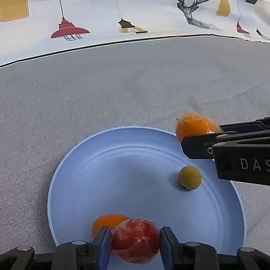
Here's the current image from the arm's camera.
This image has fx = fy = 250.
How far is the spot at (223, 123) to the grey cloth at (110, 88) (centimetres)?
~18 centimetres.
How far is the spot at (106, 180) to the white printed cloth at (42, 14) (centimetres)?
~37 centimetres.
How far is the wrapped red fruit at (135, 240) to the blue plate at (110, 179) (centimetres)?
~13 centimetres.
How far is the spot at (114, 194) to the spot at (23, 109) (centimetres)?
~16 centimetres.
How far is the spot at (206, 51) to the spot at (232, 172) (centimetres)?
~48 centimetres.
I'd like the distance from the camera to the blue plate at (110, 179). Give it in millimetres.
~255 millimetres.
